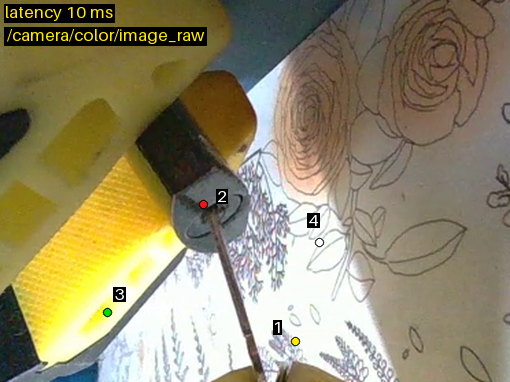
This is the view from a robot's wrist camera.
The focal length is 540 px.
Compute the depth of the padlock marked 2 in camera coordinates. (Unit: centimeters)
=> I'd estimate 7.9 cm.
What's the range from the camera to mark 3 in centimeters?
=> Depth: 10.8 cm.
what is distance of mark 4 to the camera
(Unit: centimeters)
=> Mark 4 sits about 12.2 cm away.
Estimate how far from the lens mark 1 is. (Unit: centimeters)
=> It's 13.0 cm away.
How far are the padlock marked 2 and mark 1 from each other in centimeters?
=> The distance is about 6.4 cm.
